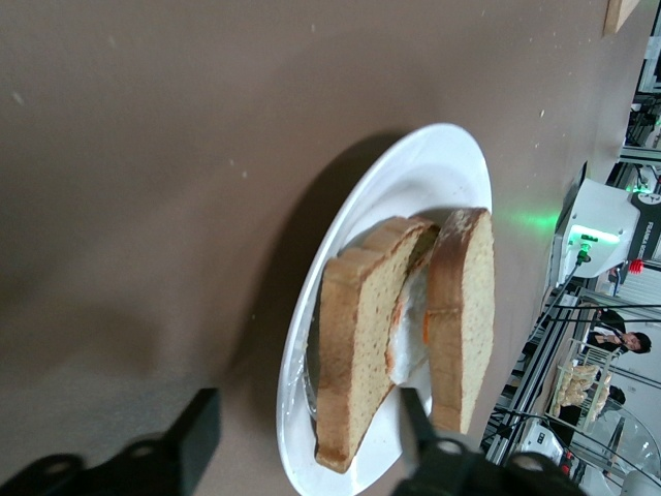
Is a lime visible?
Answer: no
Is the surface at (x=327, y=406) farther from the camera than the surface at (x=438, y=121), or is it the other way around? Reply in plain English.
Answer: The more distant is the surface at (x=438, y=121).
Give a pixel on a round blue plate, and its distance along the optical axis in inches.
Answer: I can't tell, because I don't see any round blue plate.
Identify whichever of the plate at (x=438, y=171) and the surface at (x=342, y=50) lies farther from the camera. Reply in plain English.
Answer: The plate at (x=438, y=171) is the more distant one.
